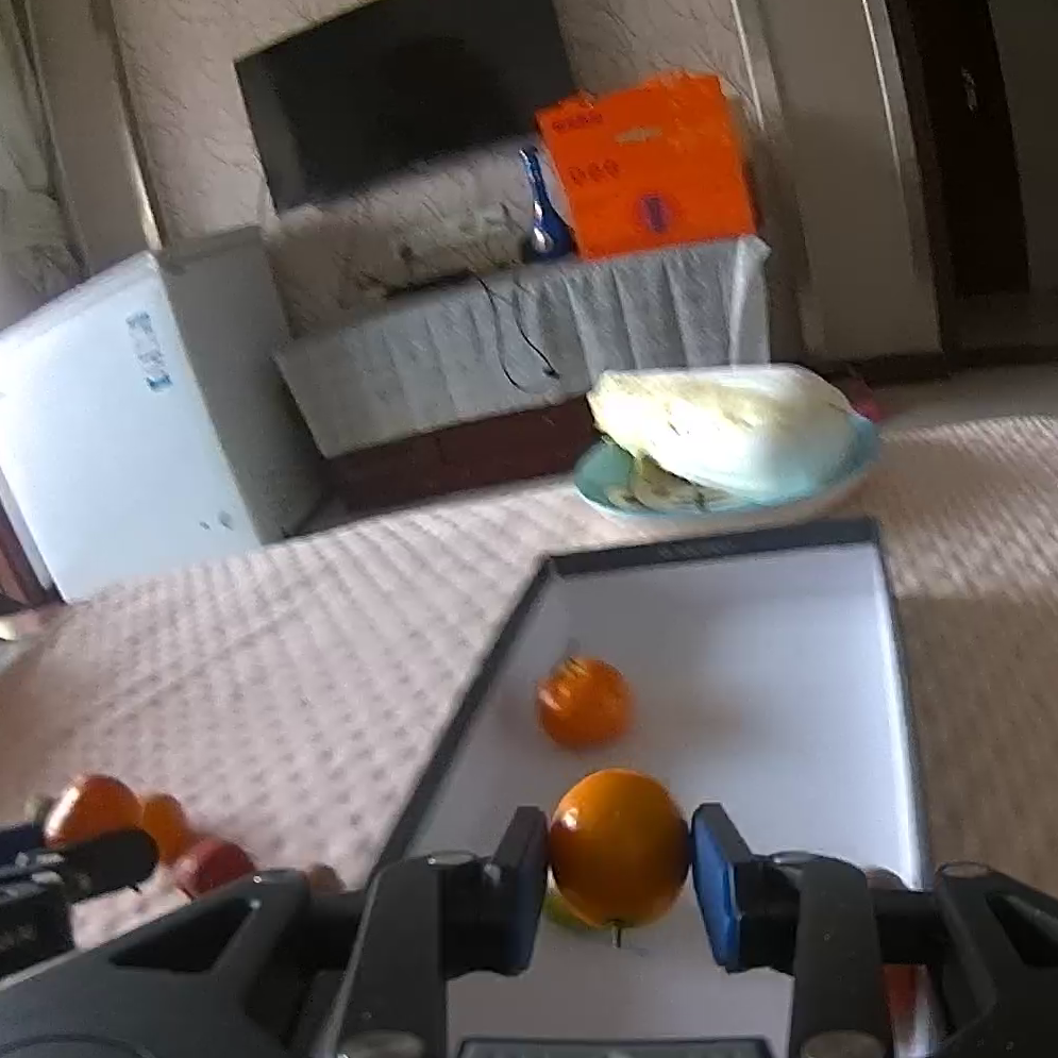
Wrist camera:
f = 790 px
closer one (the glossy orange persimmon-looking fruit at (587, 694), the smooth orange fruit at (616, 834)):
smooth orange fruit
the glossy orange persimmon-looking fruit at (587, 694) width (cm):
4.0
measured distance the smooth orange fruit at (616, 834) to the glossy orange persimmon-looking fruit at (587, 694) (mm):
193
